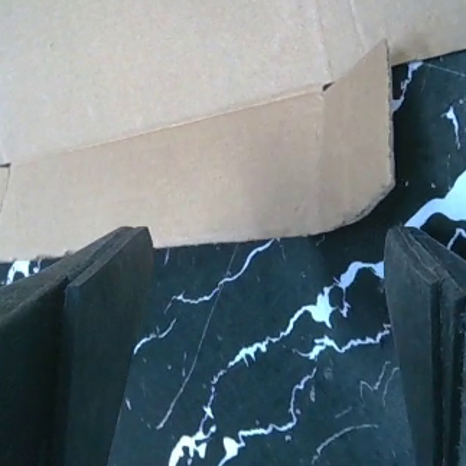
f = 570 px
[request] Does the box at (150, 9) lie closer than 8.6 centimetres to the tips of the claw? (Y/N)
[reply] N
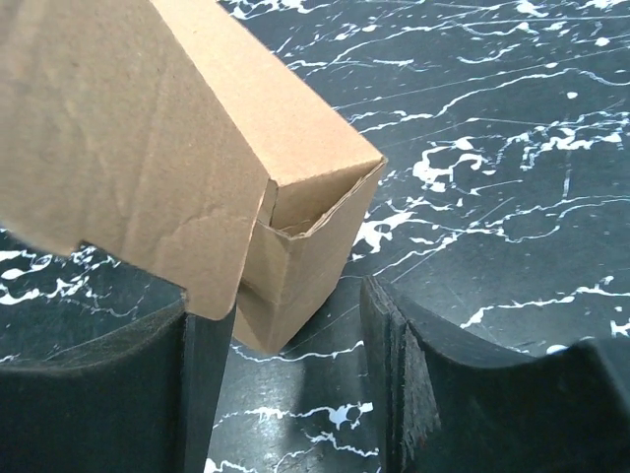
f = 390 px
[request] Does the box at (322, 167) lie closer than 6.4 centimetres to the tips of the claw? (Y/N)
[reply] Y
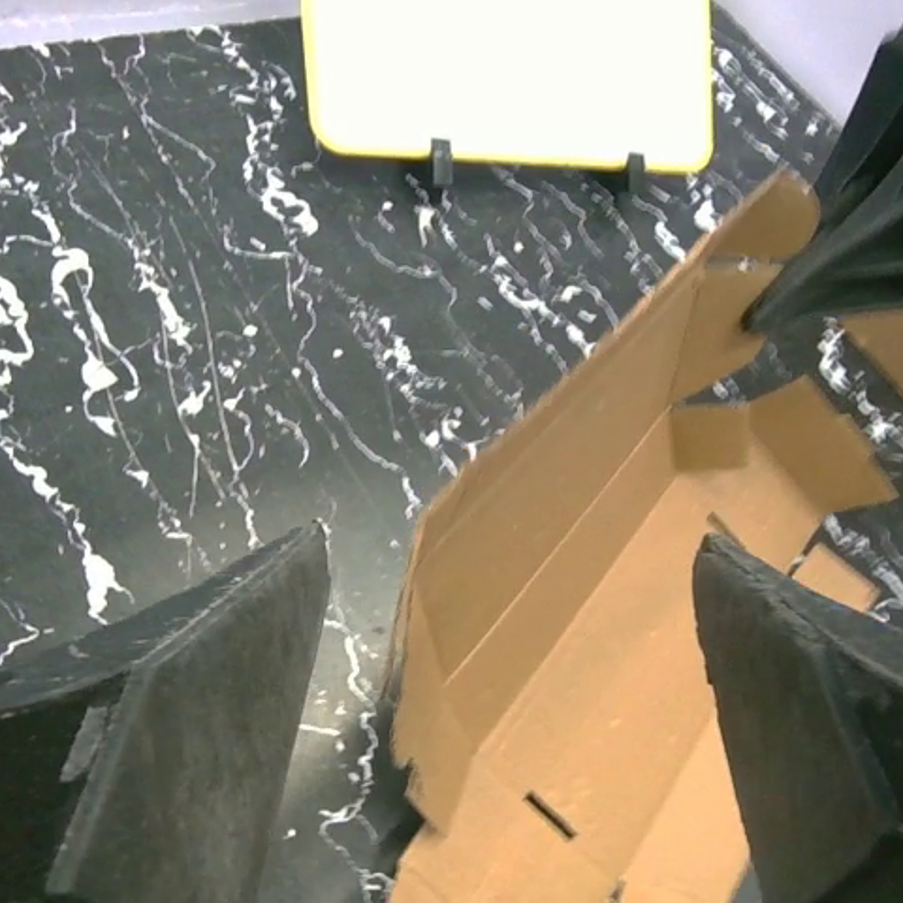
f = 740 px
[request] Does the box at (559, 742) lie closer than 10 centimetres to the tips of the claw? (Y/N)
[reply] N
